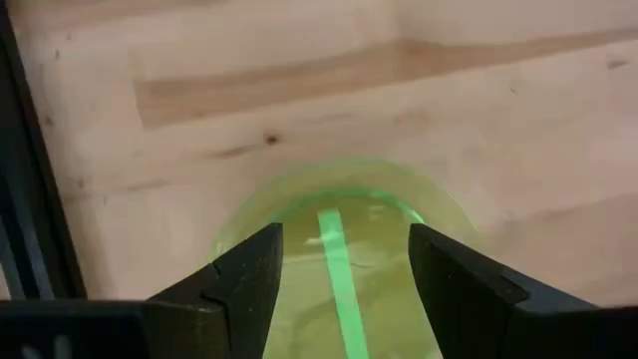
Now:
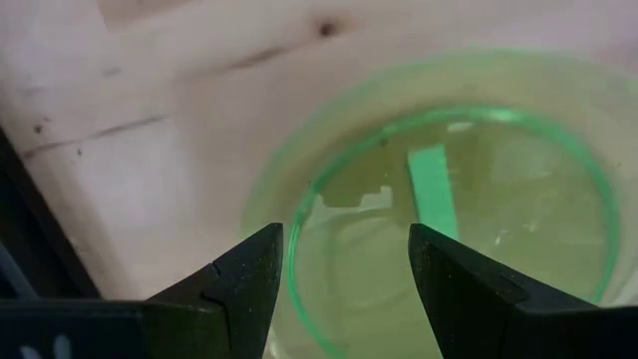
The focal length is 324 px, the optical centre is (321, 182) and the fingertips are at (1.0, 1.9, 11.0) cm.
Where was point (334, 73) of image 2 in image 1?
[275, 164]
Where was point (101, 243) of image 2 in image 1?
[101, 266]
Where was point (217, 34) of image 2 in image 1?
[208, 138]
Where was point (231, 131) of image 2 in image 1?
[209, 194]
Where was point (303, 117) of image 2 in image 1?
[254, 188]
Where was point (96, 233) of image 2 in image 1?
[99, 259]
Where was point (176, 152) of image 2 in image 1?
[171, 206]
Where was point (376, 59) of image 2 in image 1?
[300, 158]
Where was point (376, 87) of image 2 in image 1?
[299, 174]
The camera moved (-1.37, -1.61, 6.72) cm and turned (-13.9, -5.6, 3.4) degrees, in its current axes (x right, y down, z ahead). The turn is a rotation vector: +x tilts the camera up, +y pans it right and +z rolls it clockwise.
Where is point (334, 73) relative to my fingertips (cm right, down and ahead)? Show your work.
In image 1: (275, 164)
Lens distortion: small
Corrected for the turn = (275, 164) rotated by (13.9, 5.6, -3.4) degrees = (302, 85)
Shift in x = 302 - 334 = -32 px
Pixels from centre = 302 - 321 = -19 px
Depth = (focal length × move right - pixels from centre × move ahead) / shift = (324 × (-1.37) - (-19) × 6.72) / (-32) = (-443.88 - (-127.68)) / (-32) = -316.2 / (-32) = 9.9 cm
Right of the camera = (x - centre x) × depth / focal length = (334 - 321) × 9.9 / 324 = 0.4 cm
Down from the camera = (y - centre y) × depth / focal length = (73 - 182) × 9.9 / 324 = -3.3 cm
From the fingertips = (right, down, depth) - fingertips = (0.4, -3.3, 9.9) - (1.0, 1.9, 11.0) = (-0.6, -5.2, -1.1) cm
Is that point where the fingertips would close? no
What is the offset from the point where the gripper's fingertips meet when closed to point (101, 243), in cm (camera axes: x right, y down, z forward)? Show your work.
In image 1: (101, 266)
Lens distortion: small
Corrected for the turn = (101, 266) rotated by (13.9, 5.6, -3.4) degrees = (154, 194)
Shift in x = 154 - 101 = 53 px
Pixels from centre = 154 - 321 = -167 px
Depth = (focal length × move right - pixels from centre × move ahead) / shift = (324 × (-1.37) - (-167) × 6.72) / 53 = (-443.88 - (-1122.24)) / 53 = 678.36 / 53 = 12.8 cm
Right of the camera = (x - centre x) × depth / focal length = (101 - 321) × 12.8 / 324 = -8.7 cm
Down from the camera = (y - centre y) × depth / focal length = (243 - 182) × 12.8 / 324 = 2.4 cm
From the fingertips = (right, down, depth) - fingertips = (-8.7, 2.4, 12.8) - (1.0, 1.9, 11.0) = (-9.7, 0.5, 1.8) cm
Is that point where the fingertips would close? no
